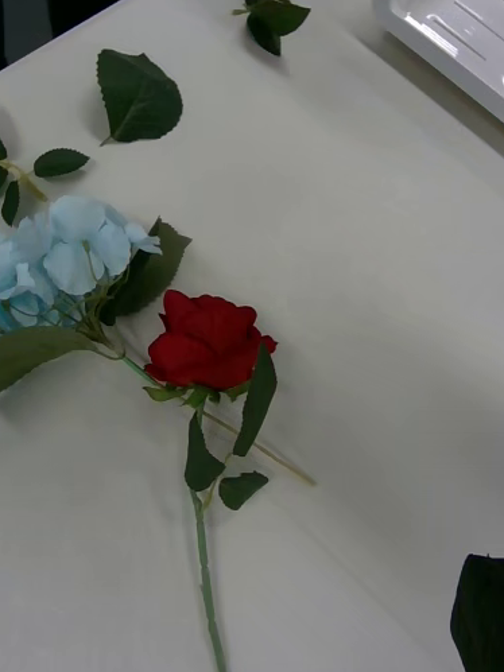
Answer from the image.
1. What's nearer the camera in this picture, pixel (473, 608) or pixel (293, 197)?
pixel (473, 608)
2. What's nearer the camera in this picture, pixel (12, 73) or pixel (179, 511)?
pixel (179, 511)
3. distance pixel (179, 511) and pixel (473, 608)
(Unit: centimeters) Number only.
30.0
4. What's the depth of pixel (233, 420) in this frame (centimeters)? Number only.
40.7
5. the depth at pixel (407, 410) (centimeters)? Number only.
44.3
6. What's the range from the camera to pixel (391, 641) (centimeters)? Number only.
38.5
